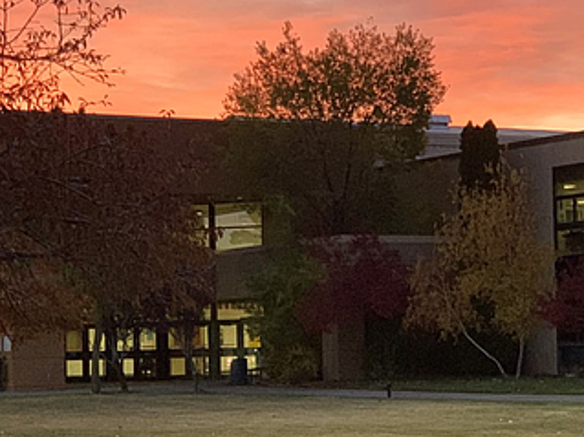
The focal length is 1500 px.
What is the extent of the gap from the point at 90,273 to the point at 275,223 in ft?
127

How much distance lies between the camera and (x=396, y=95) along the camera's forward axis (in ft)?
188

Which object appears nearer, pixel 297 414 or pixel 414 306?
pixel 297 414

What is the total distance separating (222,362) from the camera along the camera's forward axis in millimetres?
59162

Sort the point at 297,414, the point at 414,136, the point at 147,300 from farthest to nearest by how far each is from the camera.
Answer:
1. the point at 414,136
2. the point at 147,300
3. the point at 297,414

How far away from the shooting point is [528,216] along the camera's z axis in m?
47.6

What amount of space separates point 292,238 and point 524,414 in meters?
23.1

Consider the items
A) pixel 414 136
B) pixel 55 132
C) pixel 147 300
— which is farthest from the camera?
pixel 414 136

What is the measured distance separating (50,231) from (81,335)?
45475 mm

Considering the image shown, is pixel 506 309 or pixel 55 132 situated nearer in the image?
pixel 55 132

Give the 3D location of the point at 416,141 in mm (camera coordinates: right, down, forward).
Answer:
(4818, -2978, 57843)

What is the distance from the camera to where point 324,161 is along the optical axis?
188 ft

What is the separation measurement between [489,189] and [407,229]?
8.61 metres

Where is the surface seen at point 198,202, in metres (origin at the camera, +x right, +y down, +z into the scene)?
(-3.70, -0.65, 59.81)

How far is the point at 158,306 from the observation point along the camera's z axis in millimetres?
46994

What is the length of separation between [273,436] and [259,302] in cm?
2659

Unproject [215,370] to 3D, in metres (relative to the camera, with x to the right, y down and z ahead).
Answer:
(-3.03, 6.00, 59.14)

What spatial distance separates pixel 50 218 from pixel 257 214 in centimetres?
4592

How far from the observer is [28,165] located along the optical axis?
560 inches

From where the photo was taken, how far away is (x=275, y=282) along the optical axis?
51944 mm

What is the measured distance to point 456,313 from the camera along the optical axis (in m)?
46.7

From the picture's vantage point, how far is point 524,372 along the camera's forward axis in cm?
5137
